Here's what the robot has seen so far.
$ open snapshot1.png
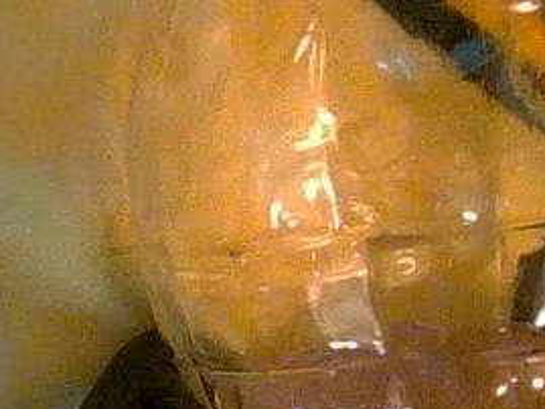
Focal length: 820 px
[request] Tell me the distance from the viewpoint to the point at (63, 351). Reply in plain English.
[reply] The point at (63, 351) sits about 8.9 centimeters away.
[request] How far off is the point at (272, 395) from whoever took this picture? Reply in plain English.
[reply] I'd say 7.4 centimeters.
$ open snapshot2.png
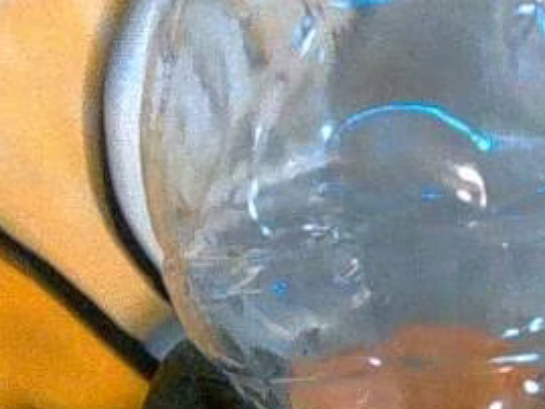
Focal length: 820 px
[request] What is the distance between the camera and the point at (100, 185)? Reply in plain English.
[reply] Looks like 21.8 centimeters.
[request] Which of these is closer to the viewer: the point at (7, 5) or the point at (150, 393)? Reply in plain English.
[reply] Pretty sure it's the point at (150, 393).
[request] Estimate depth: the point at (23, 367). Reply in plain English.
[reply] Roughly 19.5 centimeters.
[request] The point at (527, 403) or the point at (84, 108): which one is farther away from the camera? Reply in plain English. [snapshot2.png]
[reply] It would be the point at (84, 108).
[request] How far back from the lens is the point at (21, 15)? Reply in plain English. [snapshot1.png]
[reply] About 8.7 centimeters from the camera.
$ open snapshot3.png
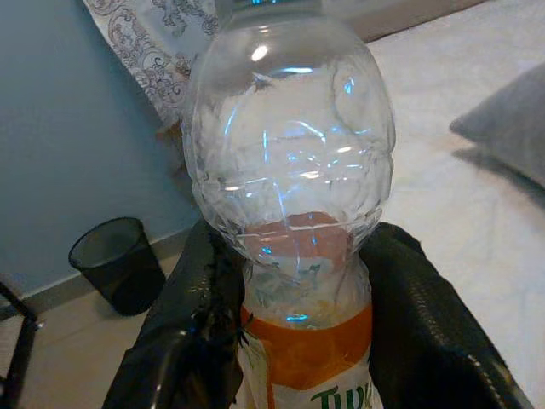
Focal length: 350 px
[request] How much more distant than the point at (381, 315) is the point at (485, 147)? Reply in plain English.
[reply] Depth difference is 33.4 centimeters.
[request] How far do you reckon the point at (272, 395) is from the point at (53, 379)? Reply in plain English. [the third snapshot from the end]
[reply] 2.8 centimeters or so.
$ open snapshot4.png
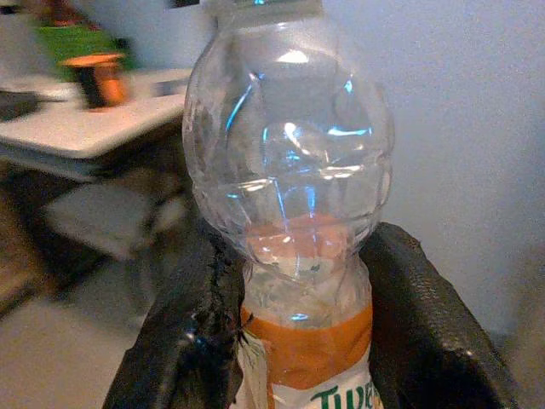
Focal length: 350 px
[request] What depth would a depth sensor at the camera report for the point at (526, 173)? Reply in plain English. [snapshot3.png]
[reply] It's about 35.6 centimeters away.
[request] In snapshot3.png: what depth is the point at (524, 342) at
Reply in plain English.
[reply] It's roughly 25.5 centimeters from the lens.
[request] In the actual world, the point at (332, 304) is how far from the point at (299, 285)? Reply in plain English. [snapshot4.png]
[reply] Somewhere around 0.7 centimeters.
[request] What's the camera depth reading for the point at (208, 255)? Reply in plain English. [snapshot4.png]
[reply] Estimated at 7.2 centimeters.
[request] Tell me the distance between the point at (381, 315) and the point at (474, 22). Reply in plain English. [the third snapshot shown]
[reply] Just about 111.5 centimeters.
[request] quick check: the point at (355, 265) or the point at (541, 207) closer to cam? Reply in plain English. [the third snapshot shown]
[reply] The point at (355, 265) is closer to the camera.
